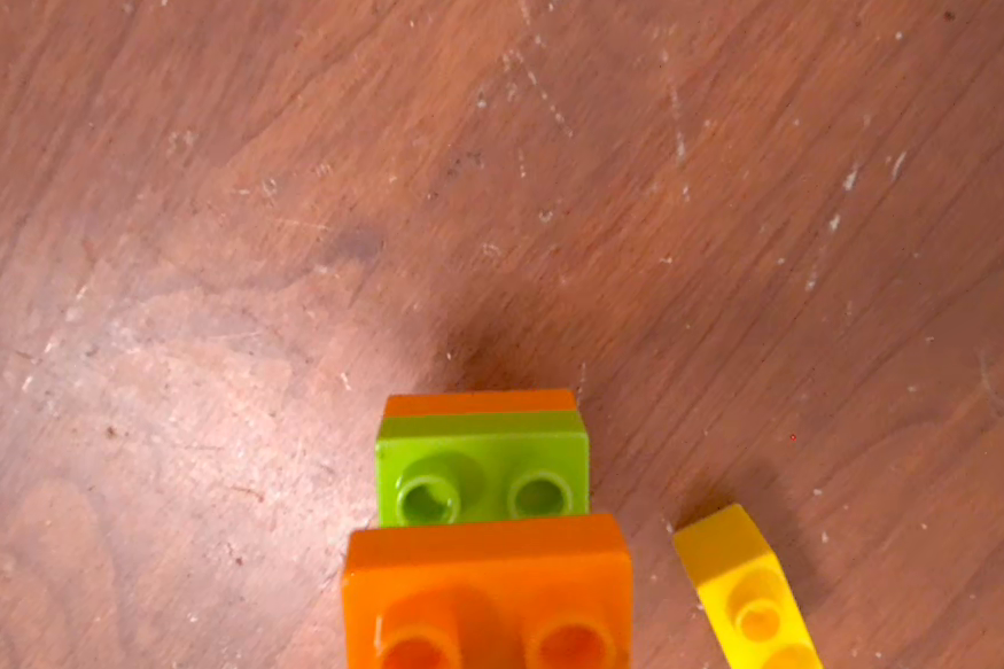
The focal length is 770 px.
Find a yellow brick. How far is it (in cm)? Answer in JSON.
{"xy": [726, 554], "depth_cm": 14.6}
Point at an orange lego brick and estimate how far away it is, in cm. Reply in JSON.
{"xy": [489, 612], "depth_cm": 8.6}
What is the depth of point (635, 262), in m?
0.147
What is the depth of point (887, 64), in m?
0.141
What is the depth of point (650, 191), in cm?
14.4
